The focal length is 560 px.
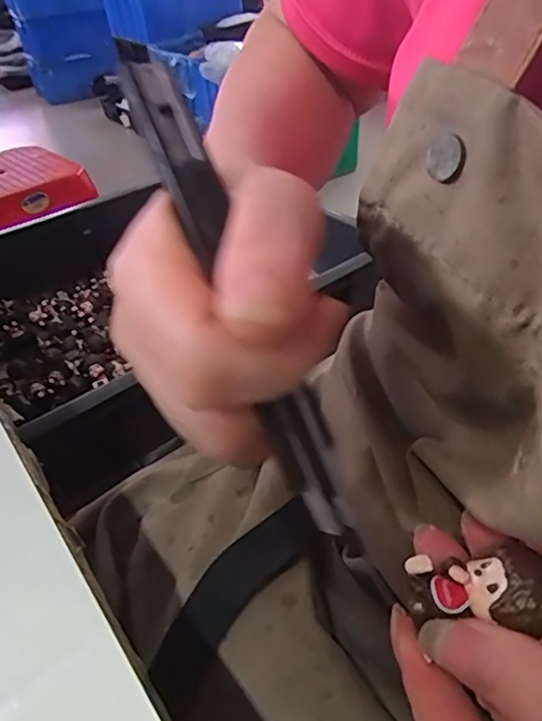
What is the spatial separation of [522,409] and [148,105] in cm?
13.8

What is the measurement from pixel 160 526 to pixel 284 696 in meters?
0.12

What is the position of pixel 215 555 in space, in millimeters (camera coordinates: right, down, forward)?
(-26, 91, 266)

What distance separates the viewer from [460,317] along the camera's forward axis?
167 mm

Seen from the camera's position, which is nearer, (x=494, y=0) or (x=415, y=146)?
(x=494, y=0)

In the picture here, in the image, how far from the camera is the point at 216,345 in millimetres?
123

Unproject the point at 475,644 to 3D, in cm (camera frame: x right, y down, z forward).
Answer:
(5.3, 7.3, 14.4)

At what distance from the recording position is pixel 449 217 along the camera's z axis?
0.521ft

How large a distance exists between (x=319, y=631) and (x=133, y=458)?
374mm

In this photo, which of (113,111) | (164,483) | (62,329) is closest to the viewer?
(164,483)

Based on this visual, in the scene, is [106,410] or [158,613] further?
[106,410]

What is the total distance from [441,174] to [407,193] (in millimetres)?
16

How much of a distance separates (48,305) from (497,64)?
71.6cm

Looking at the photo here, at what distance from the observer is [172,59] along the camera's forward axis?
204.0 cm

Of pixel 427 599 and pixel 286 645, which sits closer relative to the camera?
pixel 427 599

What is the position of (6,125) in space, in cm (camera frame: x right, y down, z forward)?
(-102.3, -91.1, 219.1)

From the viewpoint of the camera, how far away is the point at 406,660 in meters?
0.15

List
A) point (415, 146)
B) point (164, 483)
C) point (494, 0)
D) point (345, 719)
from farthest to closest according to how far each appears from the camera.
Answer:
point (164, 483)
point (345, 719)
point (415, 146)
point (494, 0)

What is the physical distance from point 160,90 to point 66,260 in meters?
0.72

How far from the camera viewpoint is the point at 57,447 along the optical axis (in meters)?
0.49

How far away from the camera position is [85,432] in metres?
0.50

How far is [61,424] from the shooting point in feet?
1.56

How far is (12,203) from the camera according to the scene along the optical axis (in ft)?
3.36
